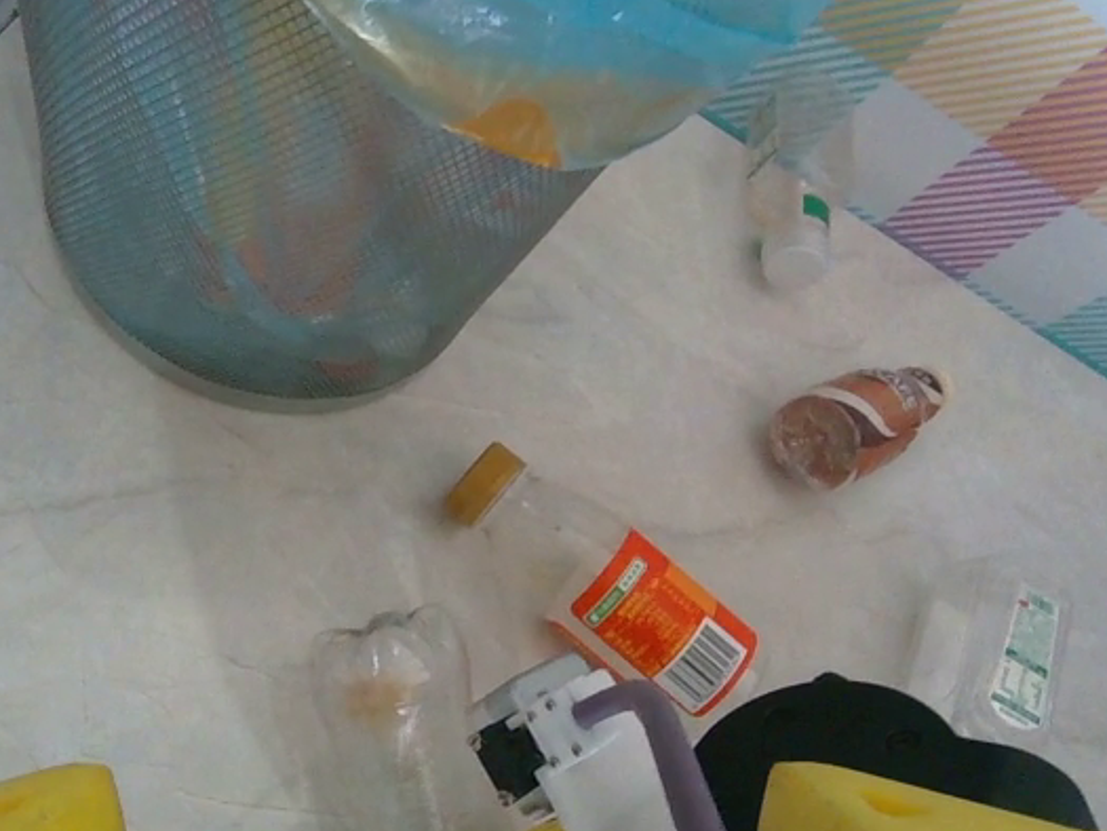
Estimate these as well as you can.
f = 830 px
Hooking the brown bottle at (857, 422) and towing it leftward across the picture would take it which way, away from the centre or toward the centre?
[A] away from the centre [B] toward the centre
B
If you slide a sheet of paper up over the printed photo from its bottom edge, which of the white cap at (795, 249) or the brown bottle at (857, 422) gets hidden first?
[A] the white cap [B] the brown bottle
B
Does a band rising from the image's bottom edge touch the brown bottle at (857, 422) before it touches the white cap at (795, 249)?
[A] no [B] yes
B
